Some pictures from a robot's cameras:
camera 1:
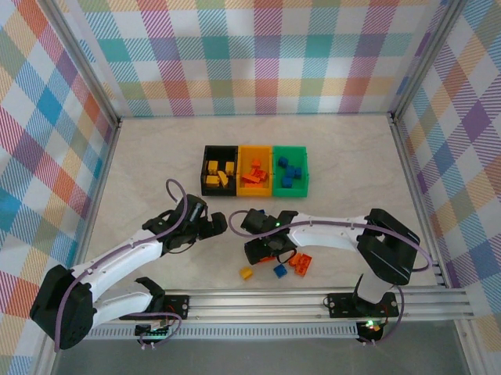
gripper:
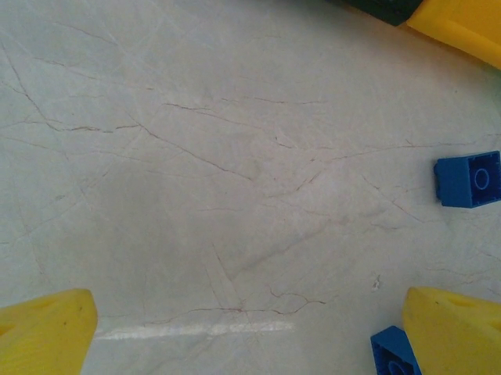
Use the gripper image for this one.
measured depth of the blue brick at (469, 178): 7.4 inches
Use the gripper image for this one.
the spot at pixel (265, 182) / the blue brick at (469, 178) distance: 5.2 inches
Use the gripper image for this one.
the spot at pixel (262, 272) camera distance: 6.4 inches
